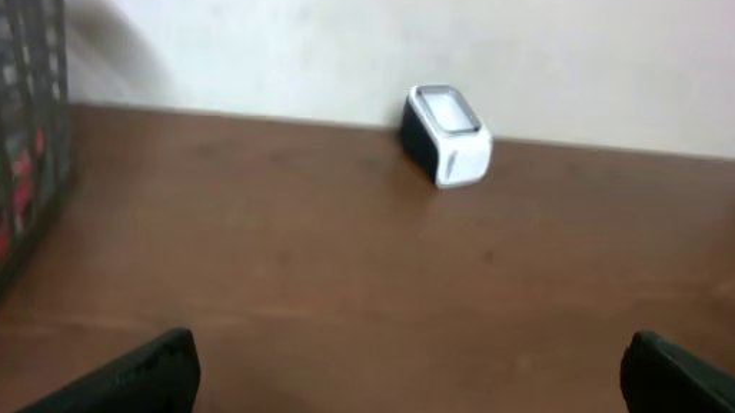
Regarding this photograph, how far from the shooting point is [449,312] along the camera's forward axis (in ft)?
1.384

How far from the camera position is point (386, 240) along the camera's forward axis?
486 mm

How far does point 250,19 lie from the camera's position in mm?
570

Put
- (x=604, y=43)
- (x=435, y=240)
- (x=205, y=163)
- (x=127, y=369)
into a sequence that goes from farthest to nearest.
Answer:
(x=604, y=43), (x=205, y=163), (x=435, y=240), (x=127, y=369)

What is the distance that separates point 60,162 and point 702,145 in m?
0.996

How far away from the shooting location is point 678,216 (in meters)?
0.637

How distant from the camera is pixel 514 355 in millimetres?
395

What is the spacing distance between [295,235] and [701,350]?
418 millimetres

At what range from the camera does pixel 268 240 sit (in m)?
0.458

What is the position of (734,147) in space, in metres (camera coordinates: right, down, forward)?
(0.722, -0.114, 0.844)

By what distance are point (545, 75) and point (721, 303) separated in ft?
1.267

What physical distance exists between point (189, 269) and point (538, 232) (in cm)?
38.1

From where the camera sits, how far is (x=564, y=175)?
0.675 meters

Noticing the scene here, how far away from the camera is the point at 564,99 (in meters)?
0.713

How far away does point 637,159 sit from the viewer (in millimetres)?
774

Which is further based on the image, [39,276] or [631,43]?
[631,43]

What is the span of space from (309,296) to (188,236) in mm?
131

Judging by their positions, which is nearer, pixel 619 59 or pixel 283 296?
pixel 283 296

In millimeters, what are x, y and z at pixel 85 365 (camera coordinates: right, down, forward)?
(-190, 107, 333)

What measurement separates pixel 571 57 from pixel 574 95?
67mm

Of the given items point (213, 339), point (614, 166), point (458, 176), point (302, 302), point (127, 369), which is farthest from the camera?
point (614, 166)

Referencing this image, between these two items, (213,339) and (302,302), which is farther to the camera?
(302,302)

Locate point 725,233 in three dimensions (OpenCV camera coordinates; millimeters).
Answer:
(513, 40, 620)
